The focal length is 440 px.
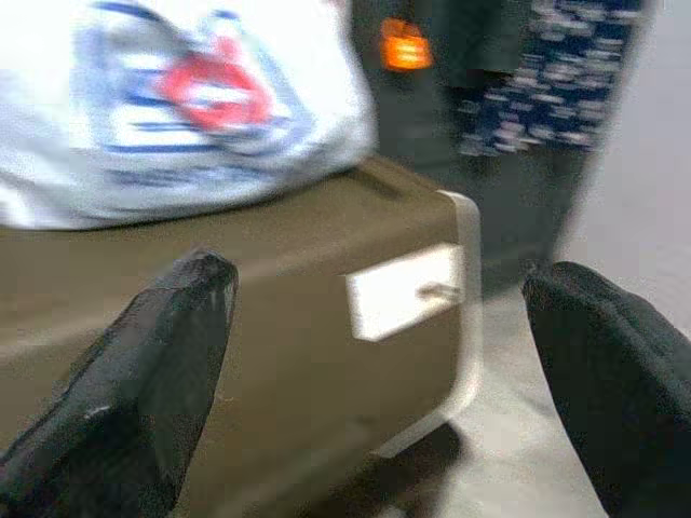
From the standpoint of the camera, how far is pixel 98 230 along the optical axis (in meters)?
0.338

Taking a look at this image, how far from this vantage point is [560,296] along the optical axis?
0.086m

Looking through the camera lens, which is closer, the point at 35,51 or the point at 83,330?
the point at 83,330

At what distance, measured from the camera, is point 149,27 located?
292 mm

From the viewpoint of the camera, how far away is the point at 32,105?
284mm

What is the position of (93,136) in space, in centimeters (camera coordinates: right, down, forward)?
(-17.4, -8.3, 29.6)

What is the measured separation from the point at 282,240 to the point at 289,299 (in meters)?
0.051

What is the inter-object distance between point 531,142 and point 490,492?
0.761 m

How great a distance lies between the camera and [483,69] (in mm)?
763

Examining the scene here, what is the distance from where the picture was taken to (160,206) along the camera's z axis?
33.6cm

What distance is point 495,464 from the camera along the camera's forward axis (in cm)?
89.8

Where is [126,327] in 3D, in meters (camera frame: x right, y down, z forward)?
(-0.033, 0.011, 0.066)

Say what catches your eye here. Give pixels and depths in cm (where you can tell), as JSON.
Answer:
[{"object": "olive-green box", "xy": [270, 357]}, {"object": "white rectangular tag", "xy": [405, 290], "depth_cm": 34.5}, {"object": "white plastic bag", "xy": [162, 101], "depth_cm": 31.4}]

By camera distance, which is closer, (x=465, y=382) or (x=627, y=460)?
(x=627, y=460)

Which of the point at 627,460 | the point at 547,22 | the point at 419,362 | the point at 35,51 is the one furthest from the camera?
the point at 547,22

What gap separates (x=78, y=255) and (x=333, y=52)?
27.0 centimetres

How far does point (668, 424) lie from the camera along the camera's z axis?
60 mm
